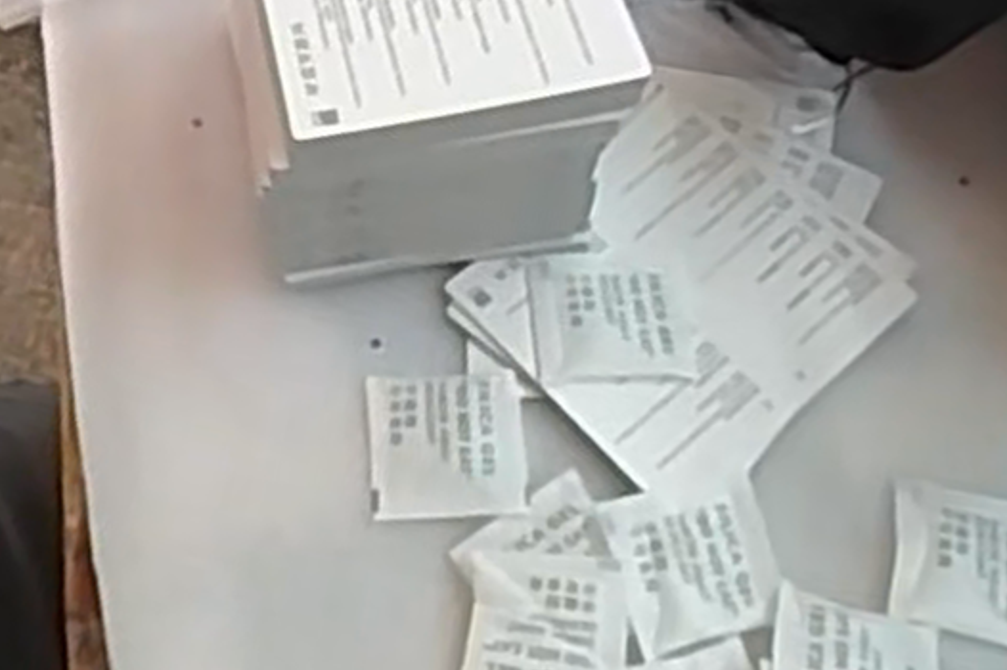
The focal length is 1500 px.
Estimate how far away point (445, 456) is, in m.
0.400
